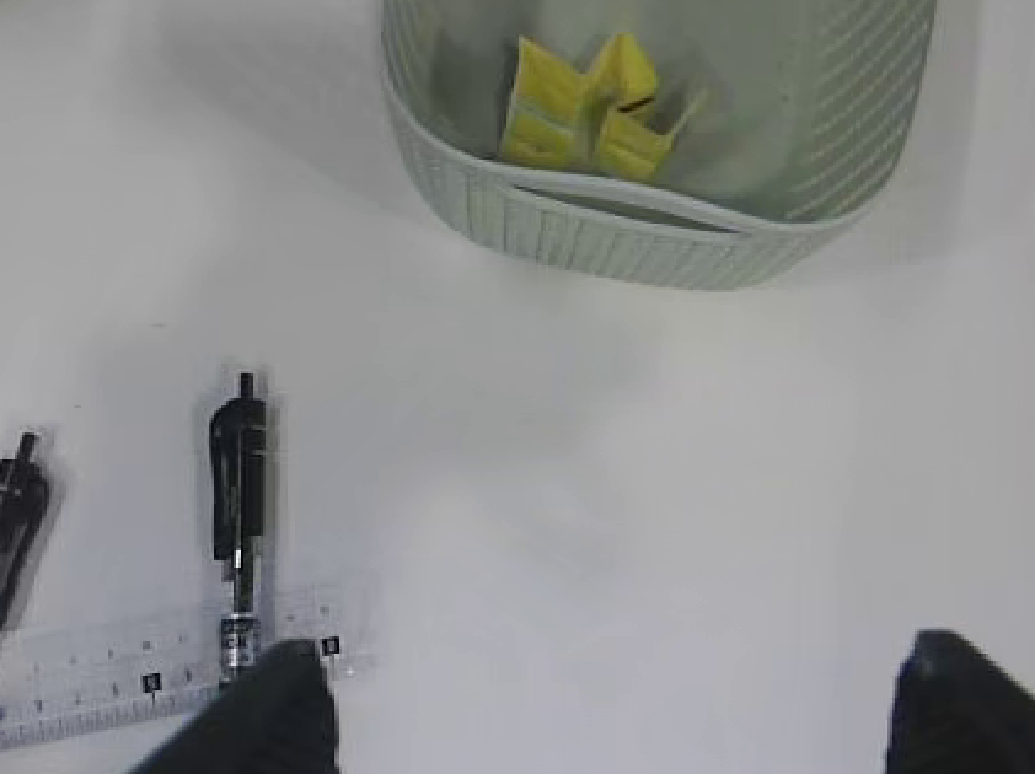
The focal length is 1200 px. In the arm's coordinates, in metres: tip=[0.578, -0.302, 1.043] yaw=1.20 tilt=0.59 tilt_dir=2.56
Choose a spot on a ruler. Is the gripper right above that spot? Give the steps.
Ruler: at (70, 684)
Where the gripper would land: (476, 627)
Error right in the picture ≈ -0.114 m
Error up in the picture ≈ -0.013 m
Picture right, in the arm's axes = (cos(yaw), sin(yaw)) = (cos(1.20), sin(1.20)) = (0.362, 0.932)
Picture up, in the arm's axes = (-sin(yaw), cos(yaw)) = (-0.932, 0.362)
Move = error right × picture right + error up × picture up = -0.114 × (0.362, 0.932) + (-0.013) × (-0.932, 0.362) = (-0.029, -0.111) m
Target = tip + move = (0.578, -0.302) + (-0.029, -0.111) = (0.549, -0.413) m
Distance to move = √((-0.029)² + (-0.111)²) = 0.115 m
Lined up (within 0.02 m)? 0.115 ≥ 0.02, so no
